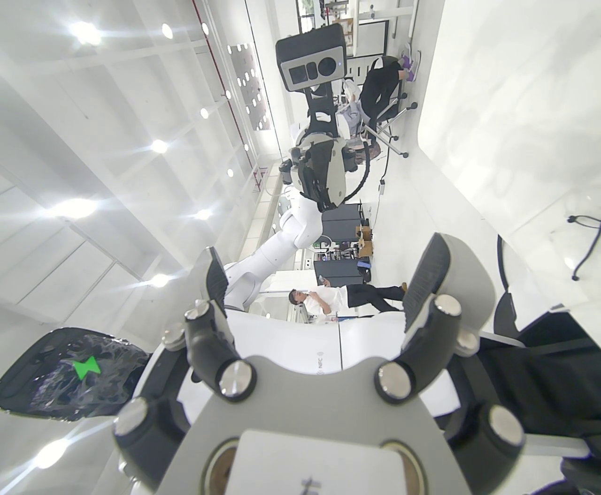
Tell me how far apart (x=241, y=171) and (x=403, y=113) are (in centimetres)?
502.5

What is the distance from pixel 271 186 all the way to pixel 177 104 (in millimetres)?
2999

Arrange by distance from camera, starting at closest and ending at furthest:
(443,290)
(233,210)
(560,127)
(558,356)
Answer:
(443,290), (560,127), (558,356), (233,210)

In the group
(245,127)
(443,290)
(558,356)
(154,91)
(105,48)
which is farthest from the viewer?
(245,127)

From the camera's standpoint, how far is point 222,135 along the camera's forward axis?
5555 mm

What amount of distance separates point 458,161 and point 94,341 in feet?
2.92

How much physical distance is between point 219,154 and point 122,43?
93.49 inches

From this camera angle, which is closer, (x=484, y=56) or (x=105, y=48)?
(x=484, y=56)

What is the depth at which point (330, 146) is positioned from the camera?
0.596 feet

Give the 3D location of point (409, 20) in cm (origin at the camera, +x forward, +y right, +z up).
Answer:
(220.4, 95.4, 222.1)

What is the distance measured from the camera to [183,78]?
4.58 meters

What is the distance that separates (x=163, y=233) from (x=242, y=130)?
3931mm

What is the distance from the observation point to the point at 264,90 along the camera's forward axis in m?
5.89

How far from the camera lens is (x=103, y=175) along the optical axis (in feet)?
10.76

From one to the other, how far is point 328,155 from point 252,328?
420mm

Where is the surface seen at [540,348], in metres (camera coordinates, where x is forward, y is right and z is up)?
(0.534, 0.566, -0.298)

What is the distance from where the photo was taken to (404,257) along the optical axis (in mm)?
2795

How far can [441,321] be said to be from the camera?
65 mm

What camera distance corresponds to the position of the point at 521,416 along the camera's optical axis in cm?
48.6

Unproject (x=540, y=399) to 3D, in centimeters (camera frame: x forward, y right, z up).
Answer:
(48.2, 51.5, -38.9)

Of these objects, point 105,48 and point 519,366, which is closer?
point 519,366

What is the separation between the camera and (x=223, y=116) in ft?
18.87

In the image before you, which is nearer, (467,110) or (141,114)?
(467,110)
